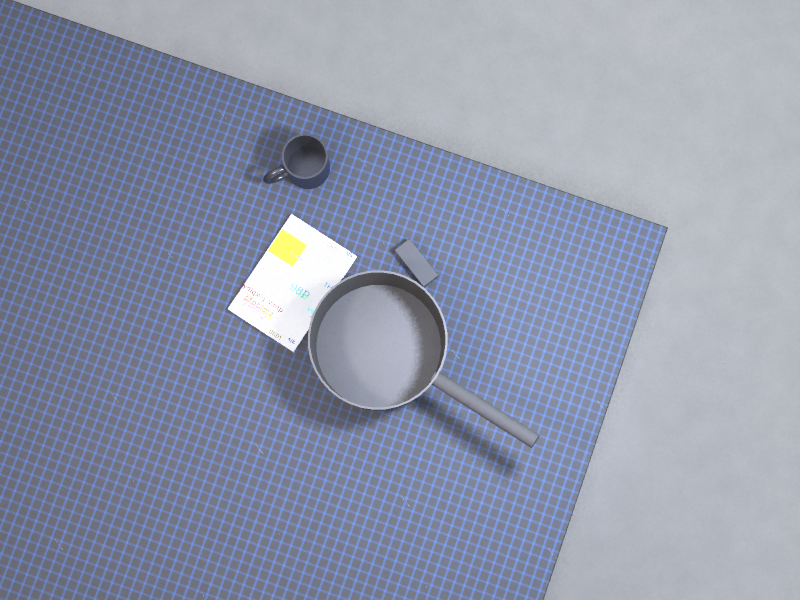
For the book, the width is 0.1 meters.
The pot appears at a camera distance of 2.0 meters.
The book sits 2.1 meters from the camera.
